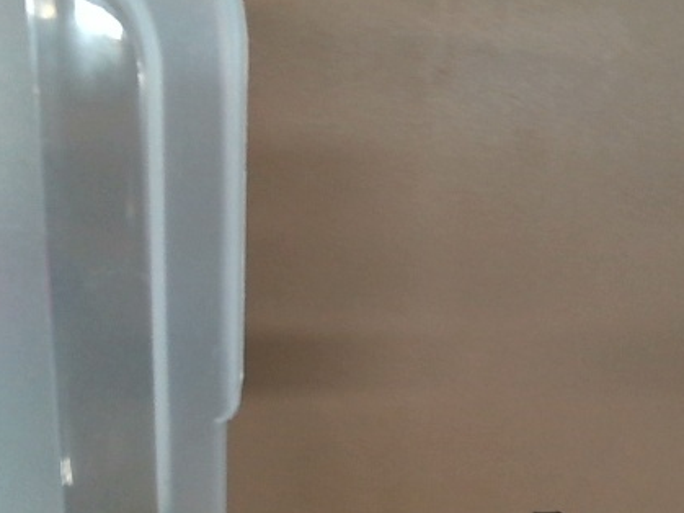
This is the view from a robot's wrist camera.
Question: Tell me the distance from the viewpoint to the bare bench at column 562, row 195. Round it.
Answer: 30 centimeters

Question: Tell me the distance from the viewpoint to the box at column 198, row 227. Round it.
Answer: 17 centimeters

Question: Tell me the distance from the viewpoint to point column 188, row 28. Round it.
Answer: 17 centimeters

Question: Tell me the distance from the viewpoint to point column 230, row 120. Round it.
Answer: 17 centimeters

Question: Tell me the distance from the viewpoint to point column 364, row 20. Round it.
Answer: 28 centimeters

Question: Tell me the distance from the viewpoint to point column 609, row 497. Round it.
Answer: 33 centimeters

